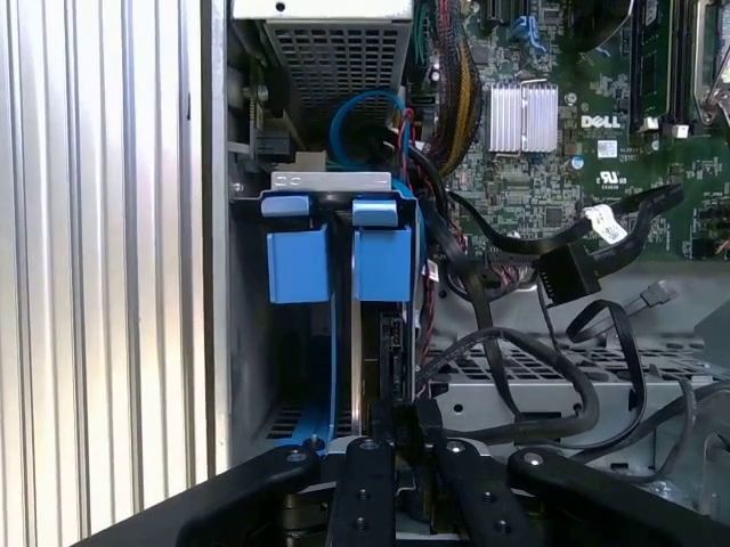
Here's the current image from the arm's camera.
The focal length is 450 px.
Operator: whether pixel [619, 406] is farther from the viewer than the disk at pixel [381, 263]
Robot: yes
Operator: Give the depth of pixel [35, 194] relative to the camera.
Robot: 323 millimeters
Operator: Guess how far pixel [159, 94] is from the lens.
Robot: 322 millimeters
